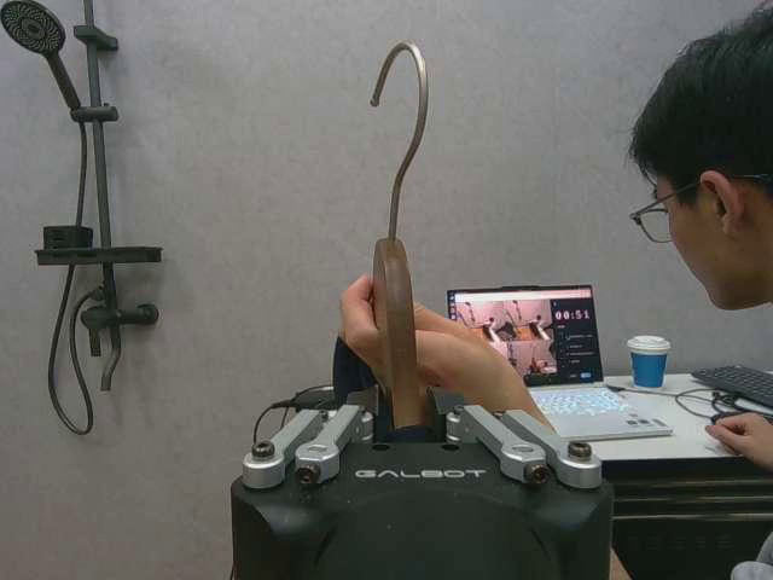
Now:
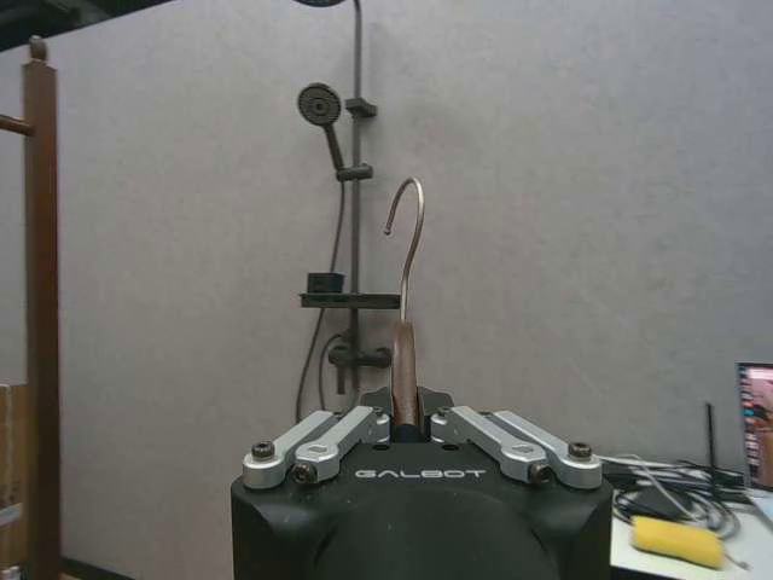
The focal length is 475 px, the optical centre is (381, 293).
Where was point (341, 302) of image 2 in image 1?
[89, 258]
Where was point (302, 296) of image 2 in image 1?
[38, 253]
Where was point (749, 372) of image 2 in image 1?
[455, 297]
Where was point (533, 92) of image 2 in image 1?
[283, 41]
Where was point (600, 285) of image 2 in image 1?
[351, 231]
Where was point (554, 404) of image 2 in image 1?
[317, 343]
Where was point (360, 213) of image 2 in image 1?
[108, 159]
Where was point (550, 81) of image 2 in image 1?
[298, 32]
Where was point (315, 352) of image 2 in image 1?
[66, 314]
